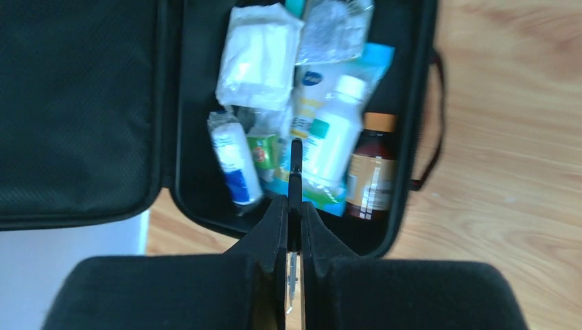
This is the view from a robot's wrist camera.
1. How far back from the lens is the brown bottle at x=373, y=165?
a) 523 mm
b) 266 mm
b)
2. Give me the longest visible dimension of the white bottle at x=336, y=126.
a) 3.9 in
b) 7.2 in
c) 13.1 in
a)
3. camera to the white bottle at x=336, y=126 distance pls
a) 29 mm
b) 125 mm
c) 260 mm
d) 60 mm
c)
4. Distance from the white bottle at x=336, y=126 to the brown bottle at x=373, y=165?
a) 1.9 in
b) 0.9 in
a)
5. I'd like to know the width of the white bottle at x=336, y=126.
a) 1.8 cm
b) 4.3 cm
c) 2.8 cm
b)
